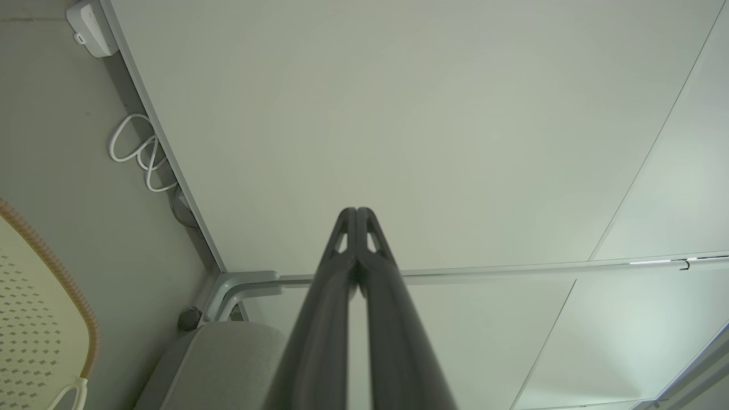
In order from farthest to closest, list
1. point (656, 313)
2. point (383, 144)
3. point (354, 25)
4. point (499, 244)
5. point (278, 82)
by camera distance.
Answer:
point (656, 313), point (499, 244), point (383, 144), point (278, 82), point (354, 25)

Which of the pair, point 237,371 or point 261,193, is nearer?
point 237,371

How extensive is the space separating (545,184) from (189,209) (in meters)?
0.985

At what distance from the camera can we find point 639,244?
0.820 metres

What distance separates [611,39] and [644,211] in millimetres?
517

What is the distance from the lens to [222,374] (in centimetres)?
56.2

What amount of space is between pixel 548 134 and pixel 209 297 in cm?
108.7

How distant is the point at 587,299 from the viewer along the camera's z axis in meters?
0.937

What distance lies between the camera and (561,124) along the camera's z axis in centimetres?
62.6

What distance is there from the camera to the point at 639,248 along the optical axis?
830 millimetres

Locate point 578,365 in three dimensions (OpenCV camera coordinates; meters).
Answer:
(0.974, 0.768, 1.201)

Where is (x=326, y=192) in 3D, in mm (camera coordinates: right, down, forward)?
(-95, -8, 722)

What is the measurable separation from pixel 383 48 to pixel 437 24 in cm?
10.8

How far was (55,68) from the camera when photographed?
0.456 m

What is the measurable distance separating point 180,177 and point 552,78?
2.913ft

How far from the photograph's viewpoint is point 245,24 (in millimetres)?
513

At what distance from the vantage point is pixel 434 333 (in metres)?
1.068

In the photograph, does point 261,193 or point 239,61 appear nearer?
point 239,61

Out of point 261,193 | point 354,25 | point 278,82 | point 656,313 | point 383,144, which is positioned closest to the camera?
point 354,25

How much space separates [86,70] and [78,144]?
0.498 ft

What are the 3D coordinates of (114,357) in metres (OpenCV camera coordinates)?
(-0.512, 0.335, 0.544)

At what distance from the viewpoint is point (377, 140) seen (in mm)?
645
